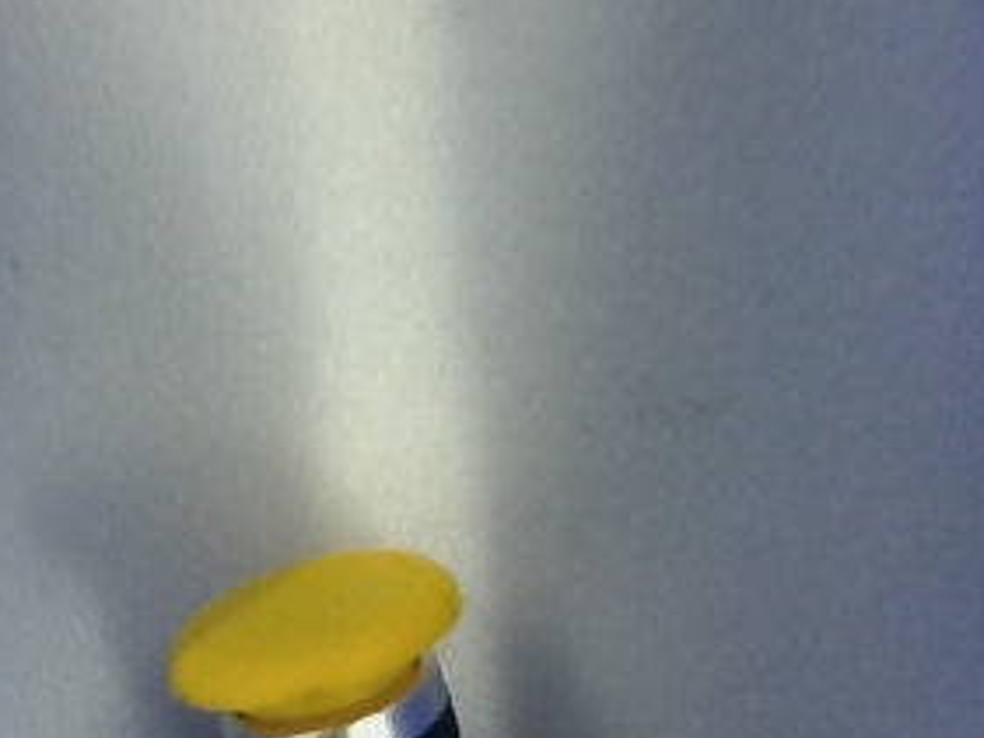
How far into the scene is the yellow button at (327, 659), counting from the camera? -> 20.3 cm.
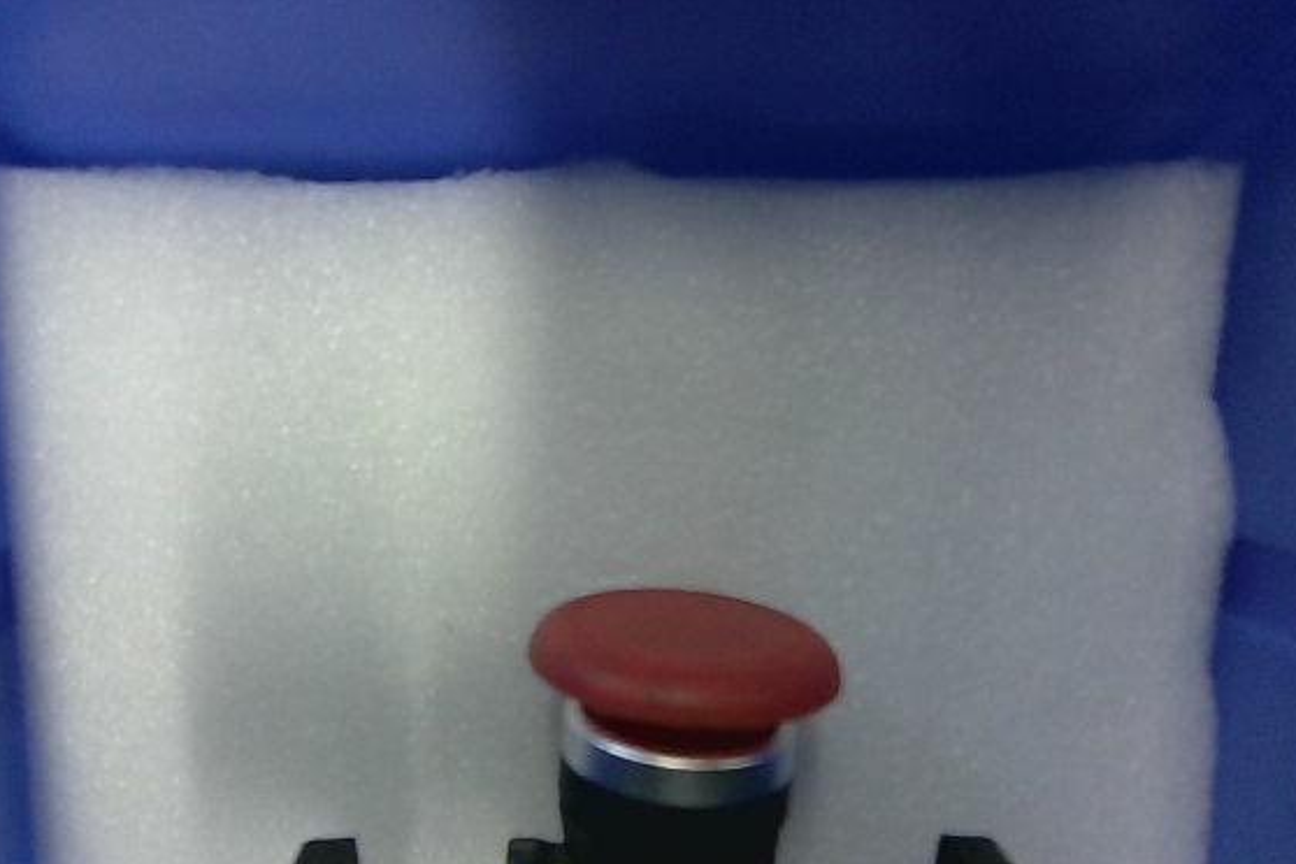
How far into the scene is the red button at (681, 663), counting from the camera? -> 12.5 cm.
